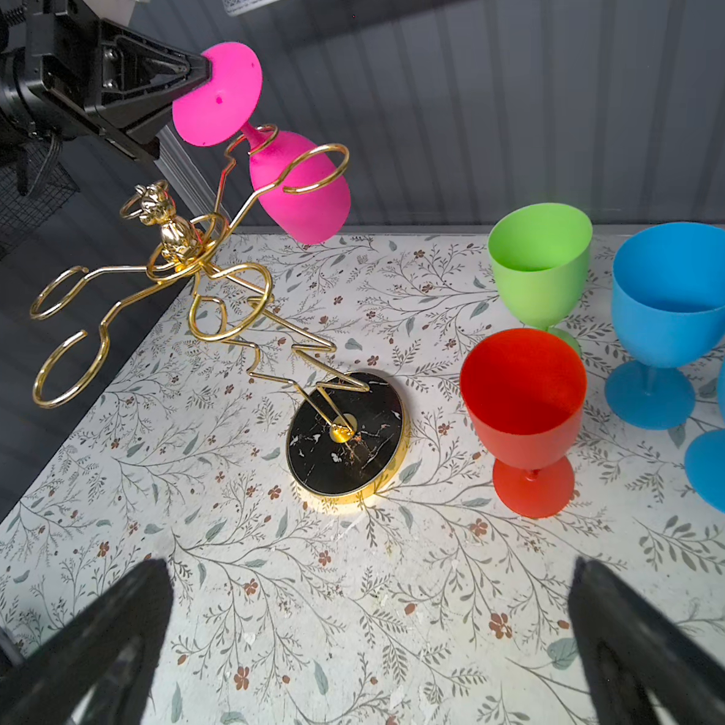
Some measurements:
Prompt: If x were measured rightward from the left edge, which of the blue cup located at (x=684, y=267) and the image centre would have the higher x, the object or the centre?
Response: The object.

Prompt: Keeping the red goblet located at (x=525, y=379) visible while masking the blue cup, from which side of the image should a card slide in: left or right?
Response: Right.

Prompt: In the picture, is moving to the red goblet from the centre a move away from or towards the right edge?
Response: Towards.

